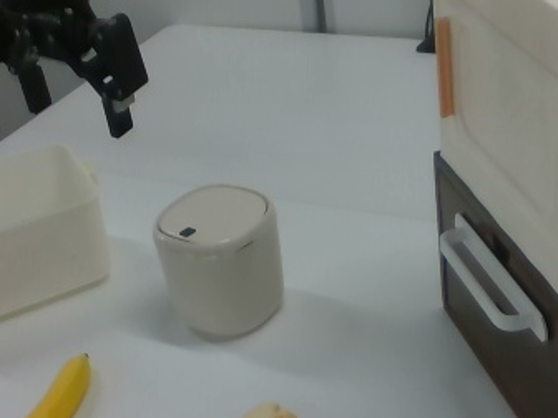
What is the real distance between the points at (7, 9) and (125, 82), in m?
0.101
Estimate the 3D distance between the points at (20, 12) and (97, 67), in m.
0.071
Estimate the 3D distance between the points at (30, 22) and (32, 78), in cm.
7.1
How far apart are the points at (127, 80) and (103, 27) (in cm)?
4.5
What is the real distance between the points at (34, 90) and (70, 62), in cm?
8.6
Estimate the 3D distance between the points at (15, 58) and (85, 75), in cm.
8.2
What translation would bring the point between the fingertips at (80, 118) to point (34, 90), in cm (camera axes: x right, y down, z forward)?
-4.1, -2.5, 0.5
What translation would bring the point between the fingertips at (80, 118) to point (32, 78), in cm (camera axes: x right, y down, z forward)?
-4.1, -3.4, 0.0
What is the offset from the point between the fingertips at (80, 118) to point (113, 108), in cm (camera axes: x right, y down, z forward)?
3.6, -0.2, -4.4
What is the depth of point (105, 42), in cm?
75.6
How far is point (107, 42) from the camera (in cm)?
75.5
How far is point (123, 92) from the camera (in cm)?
77.9
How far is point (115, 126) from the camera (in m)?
0.816
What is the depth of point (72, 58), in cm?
78.1
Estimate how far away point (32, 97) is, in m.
0.857
